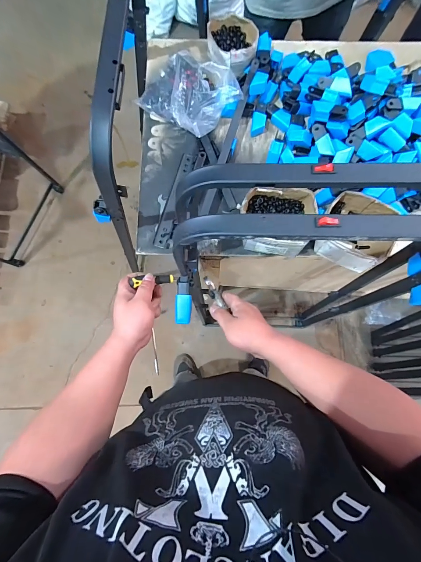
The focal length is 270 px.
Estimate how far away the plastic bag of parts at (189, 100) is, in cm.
68.9
